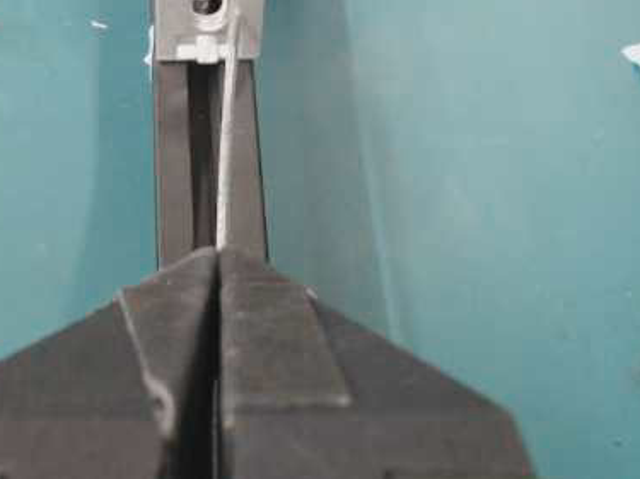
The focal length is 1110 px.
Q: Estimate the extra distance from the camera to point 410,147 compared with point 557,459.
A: 0.034 meters, approximately.
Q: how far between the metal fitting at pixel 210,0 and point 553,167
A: The distance is about 0.095 meters.
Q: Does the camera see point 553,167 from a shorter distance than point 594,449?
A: no
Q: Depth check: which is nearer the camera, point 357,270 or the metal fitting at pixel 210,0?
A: The metal fitting at pixel 210,0 is closer.
